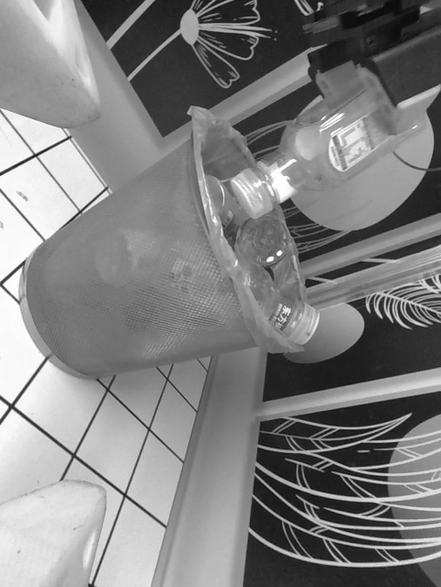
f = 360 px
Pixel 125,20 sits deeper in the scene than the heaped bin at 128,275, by 22 cm.
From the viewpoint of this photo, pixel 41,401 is 42 cm away.
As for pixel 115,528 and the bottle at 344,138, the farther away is pixel 115,528.
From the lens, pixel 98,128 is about 68 cm away.
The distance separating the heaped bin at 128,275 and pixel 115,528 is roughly 34 cm.
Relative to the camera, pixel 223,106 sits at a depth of 62 cm.
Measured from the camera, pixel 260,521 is 51 cm away.
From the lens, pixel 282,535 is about 48 cm away.
